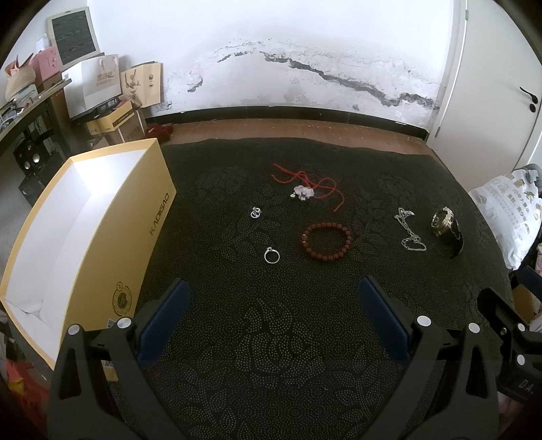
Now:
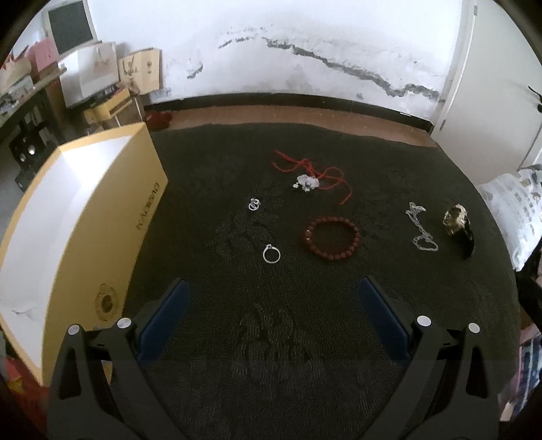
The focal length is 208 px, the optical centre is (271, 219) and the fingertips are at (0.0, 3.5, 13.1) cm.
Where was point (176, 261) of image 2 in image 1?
[185, 263]
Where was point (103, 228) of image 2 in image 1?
[121, 232]
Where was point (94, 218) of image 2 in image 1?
[114, 223]
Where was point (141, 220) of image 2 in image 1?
[153, 227]
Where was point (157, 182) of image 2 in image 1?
[167, 192]
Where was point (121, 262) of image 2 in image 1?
[135, 263]
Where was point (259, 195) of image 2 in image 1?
[260, 204]
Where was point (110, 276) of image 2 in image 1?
[125, 275]
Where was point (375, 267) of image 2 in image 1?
[367, 267]
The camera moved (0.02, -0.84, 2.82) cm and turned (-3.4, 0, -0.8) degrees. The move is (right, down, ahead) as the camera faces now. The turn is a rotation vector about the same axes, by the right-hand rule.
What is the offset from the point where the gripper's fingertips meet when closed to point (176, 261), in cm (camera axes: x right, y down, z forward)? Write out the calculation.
In image 1: (185, 263)
Lens distortion: small
With the camera's turn undone = (185, 263) rotated by (3.4, 0, 0.8) degrees = (185, 249)
Disparity in y = 249 - 261 = -12 px
Pixels from centre = 249 - 219 = 30 px
Depth = (focal length * move down - pixels from centre * move ahead) / disparity = (208 * (-0.84) - 30 * 2.82) / (-12) = (-174.72 - 84.6) / (-12) = -259.32 / (-12) = 21.6 cm
Right of the camera ≈ -10.8 cm
Down from the camera ≈ 4.8 cm
Offset = (right, down, depth) - fingertips = (-10.8, 4.8, 21.6) - (0.0, 3.5, 13.1) = (-10.8, 1.3, 8.5) cm
If I closed now, would that point be between the fingertips? no
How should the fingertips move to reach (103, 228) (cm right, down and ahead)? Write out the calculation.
In image 1: (121, 232)
Lens distortion: too large to triangulate
Depth ≈ 15.4 cm
Right of the camera ≈ -16.4 cm
Down from the camera ≈ 0.9 cm
Offset = (right, down, depth) - fingertips = (-16.4, 0.9, 15.4) - (0.0, 3.5, 13.1) = (-16.4, -2.6, 2.3) cm
If I closed now, would that point be between the fingertips? no
